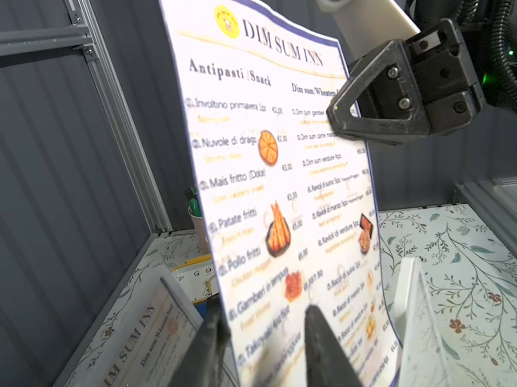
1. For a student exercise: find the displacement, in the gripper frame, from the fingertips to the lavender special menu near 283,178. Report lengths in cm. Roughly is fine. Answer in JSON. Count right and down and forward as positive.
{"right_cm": 1, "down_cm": -2, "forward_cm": 5}
